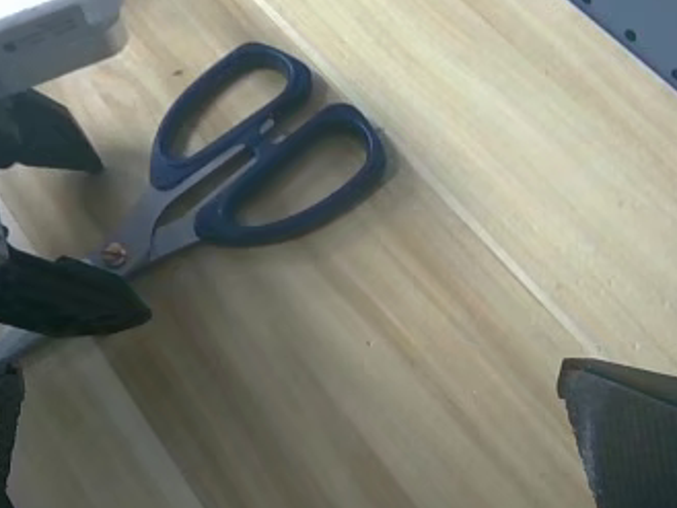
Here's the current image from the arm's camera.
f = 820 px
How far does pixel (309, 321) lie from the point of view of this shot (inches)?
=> 11.8 inches.
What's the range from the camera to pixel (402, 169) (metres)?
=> 0.328 metres.
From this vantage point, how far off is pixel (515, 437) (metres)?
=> 0.287 metres.
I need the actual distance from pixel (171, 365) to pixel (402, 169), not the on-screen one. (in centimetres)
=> 11.8 centimetres.
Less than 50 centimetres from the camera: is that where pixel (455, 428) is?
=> Yes.
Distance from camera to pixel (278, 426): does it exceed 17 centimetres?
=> Yes.
